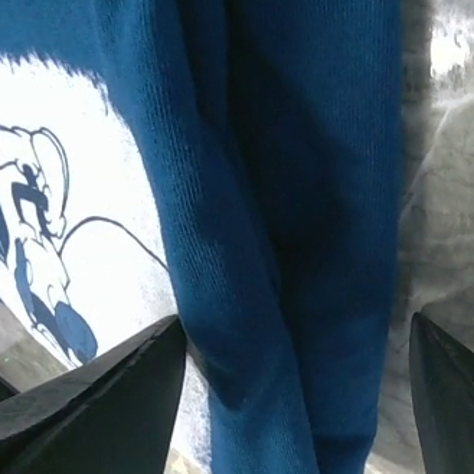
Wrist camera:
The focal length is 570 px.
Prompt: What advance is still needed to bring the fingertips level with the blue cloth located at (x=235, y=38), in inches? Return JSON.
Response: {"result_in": 0.5}

